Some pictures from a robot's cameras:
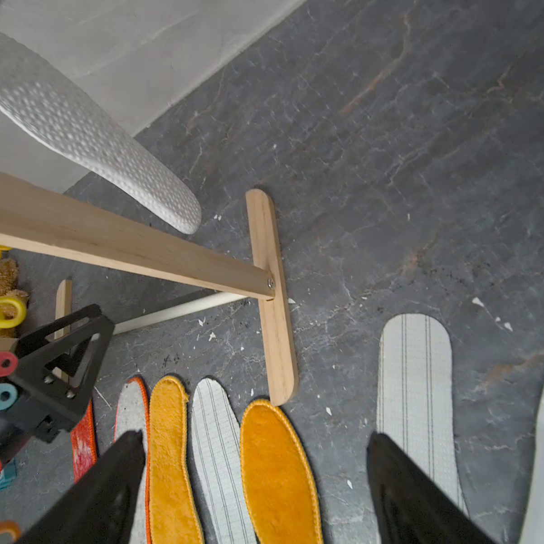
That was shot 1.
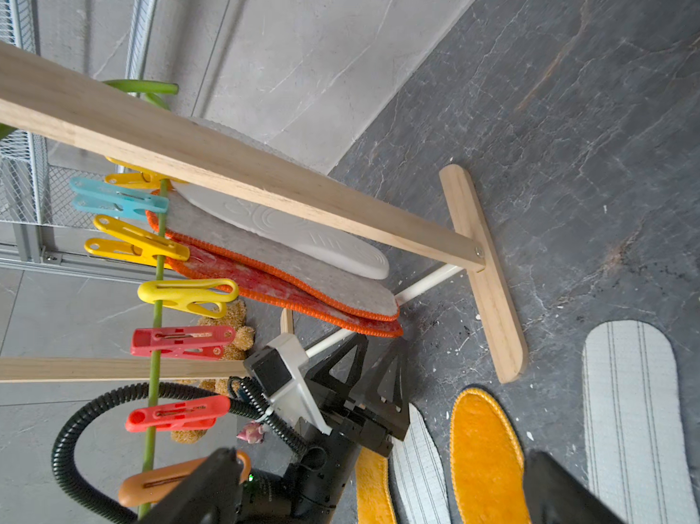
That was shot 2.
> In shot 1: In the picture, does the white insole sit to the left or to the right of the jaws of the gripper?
Left.
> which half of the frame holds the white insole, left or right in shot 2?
Right.
